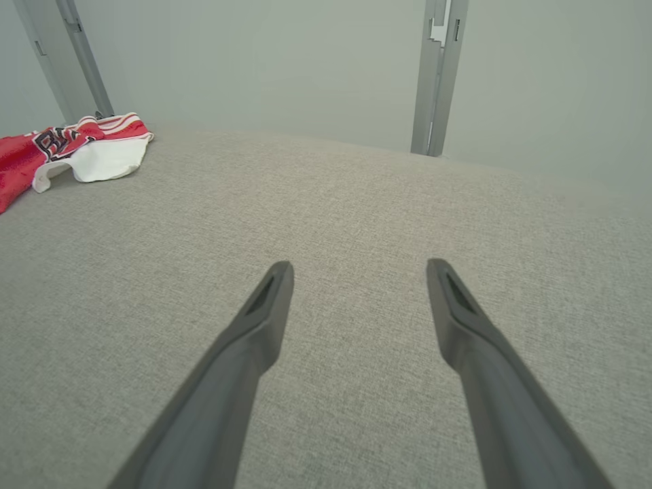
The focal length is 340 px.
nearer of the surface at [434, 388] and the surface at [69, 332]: The surface at [434, 388]
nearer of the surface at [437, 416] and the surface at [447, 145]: The surface at [437, 416]
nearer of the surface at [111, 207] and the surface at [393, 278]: The surface at [393, 278]
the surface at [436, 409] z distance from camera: 168 millimetres
